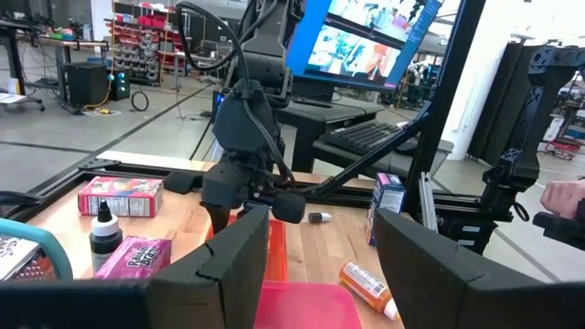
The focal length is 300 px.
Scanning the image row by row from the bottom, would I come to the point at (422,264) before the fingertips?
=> Yes.
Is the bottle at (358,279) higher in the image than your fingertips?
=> No.
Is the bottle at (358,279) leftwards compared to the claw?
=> No.
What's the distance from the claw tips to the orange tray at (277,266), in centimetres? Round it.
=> Approx. 35 centimetres.
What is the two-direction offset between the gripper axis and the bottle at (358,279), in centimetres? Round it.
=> Right by 8 centimetres, then down by 24 centimetres.
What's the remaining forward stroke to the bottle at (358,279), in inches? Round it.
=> Approx. 10 inches.
